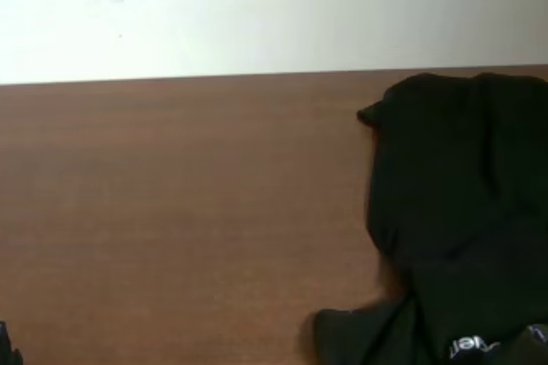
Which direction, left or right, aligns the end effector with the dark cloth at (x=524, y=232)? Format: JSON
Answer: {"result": "right"}
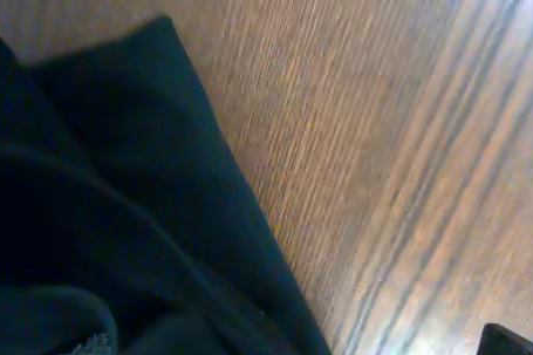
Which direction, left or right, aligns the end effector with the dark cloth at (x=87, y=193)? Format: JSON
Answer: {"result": "left"}
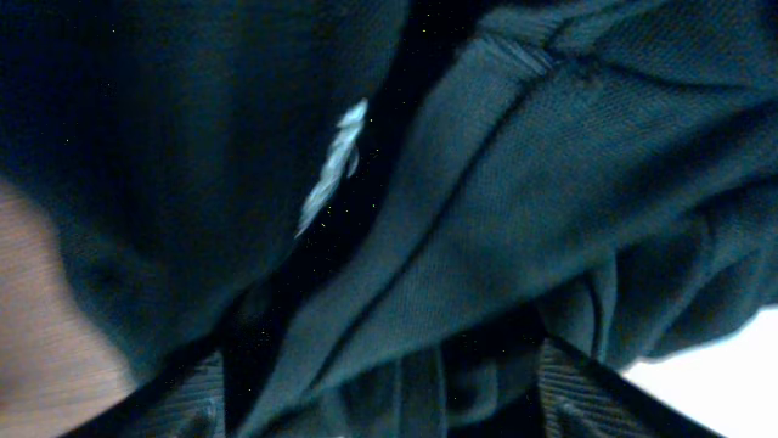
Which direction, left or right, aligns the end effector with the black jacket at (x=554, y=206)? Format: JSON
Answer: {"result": "right"}
